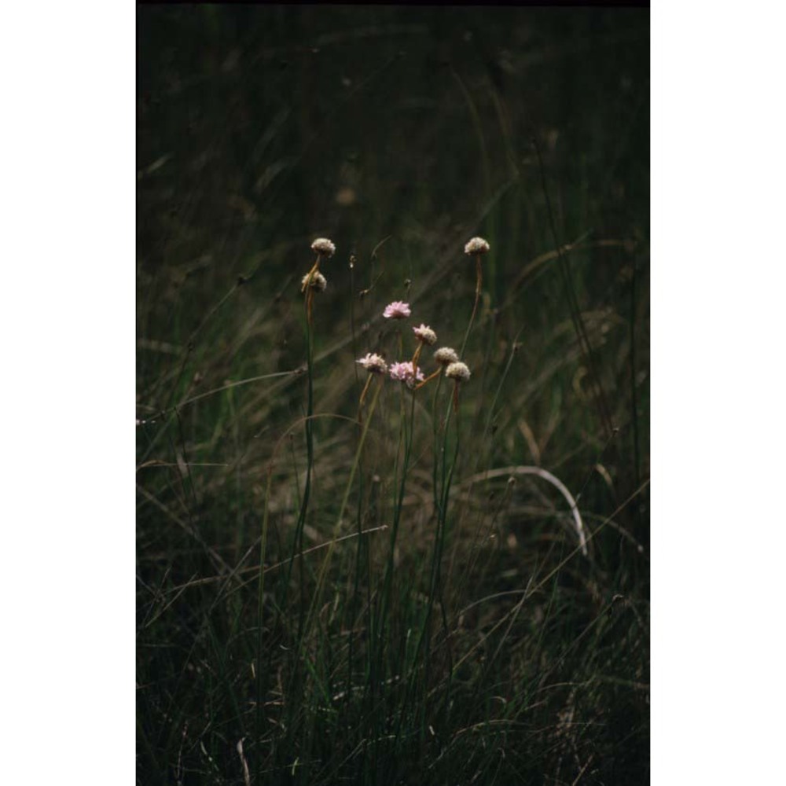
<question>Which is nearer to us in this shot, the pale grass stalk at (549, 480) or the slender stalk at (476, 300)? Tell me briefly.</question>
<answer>Closer: the slender stalk</answer>
